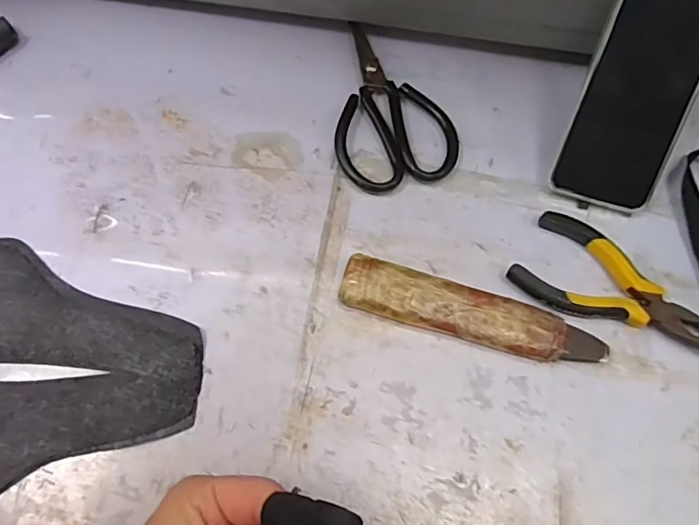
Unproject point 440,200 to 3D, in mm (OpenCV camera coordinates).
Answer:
(73, -51, 439)

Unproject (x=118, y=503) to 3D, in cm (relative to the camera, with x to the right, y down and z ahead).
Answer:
(-15.4, 16.0, 34.2)

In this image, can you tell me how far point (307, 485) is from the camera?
356mm

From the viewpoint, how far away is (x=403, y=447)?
1.207ft

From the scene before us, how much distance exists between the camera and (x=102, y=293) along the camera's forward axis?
0.398 metres

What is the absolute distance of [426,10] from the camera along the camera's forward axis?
45.5 centimetres

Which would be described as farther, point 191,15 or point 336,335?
point 191,15

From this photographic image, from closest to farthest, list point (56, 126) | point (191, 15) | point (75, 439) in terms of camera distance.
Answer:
point (75, 439), point (56, 126), point (191, 15)

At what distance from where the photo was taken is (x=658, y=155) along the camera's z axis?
0.421m

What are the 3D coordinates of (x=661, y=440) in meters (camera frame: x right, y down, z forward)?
(0.210, 0.120, 0.378)

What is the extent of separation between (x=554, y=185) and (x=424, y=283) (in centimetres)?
14.0

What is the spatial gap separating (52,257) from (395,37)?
1.162ft

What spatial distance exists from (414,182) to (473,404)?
0.180 m

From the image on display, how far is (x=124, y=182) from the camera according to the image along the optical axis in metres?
0.433

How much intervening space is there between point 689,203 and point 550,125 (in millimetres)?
122

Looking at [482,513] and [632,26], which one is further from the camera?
[632,26]

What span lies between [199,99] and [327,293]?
213 mm

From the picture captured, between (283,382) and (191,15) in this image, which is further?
(191,15)

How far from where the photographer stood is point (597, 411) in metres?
0.382

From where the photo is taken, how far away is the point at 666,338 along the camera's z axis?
40.2 cm

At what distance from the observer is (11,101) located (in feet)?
1.470

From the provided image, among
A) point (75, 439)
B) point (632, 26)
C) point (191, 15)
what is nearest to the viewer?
point (75, 439)

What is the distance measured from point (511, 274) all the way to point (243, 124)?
255 mm
